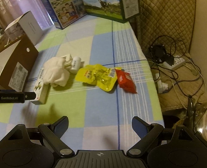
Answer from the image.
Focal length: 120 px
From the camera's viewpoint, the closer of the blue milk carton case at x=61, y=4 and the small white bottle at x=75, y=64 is the small white bottle.
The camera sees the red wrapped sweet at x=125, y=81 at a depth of 25cm.
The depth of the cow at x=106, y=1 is 41cm.
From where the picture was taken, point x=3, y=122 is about 30cm away.
